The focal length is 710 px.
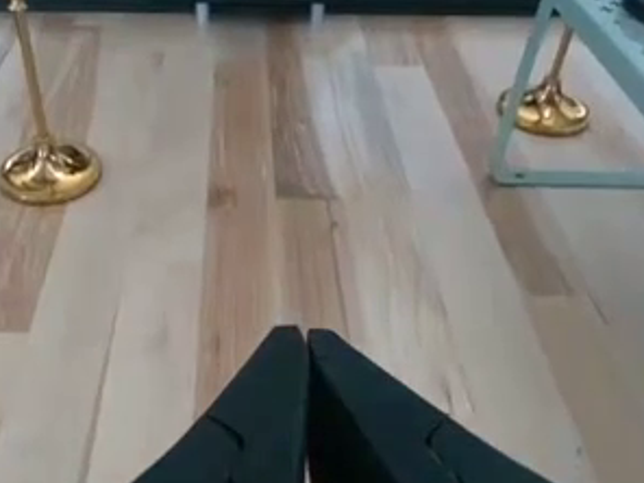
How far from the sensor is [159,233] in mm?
416

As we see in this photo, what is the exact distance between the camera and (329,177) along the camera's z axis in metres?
0.473

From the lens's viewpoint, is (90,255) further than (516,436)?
Yes

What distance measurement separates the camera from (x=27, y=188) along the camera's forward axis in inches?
16.81

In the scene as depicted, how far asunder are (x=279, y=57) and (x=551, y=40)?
0.242 metres

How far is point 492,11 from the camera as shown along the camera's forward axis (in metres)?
0.693

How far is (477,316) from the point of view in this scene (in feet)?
1.273

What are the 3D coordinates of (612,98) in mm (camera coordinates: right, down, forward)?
(224, -111, 579)

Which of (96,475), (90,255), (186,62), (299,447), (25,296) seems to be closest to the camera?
(299,447)

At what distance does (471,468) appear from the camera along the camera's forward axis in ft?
0.213

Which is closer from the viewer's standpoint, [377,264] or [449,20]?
[377,264]

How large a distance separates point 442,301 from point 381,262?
0.137ft

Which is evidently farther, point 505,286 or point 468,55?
point 468,55

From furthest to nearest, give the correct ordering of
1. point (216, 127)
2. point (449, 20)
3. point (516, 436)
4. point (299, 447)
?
point (449, 20) > point (216, 127) > point (516, 436) > point (299, 447)

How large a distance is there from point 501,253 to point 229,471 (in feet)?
1.257

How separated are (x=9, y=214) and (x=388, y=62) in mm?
338

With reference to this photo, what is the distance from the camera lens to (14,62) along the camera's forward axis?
562 millimetres

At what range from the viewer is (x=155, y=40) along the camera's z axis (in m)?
0.606

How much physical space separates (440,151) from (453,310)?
15.4cm

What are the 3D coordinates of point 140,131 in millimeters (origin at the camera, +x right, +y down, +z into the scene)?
(-131, -79, 497)

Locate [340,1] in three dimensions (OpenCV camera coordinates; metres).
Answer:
(0.016, -0.226, 0.671)

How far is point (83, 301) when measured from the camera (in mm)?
369

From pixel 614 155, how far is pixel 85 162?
14.34 inches
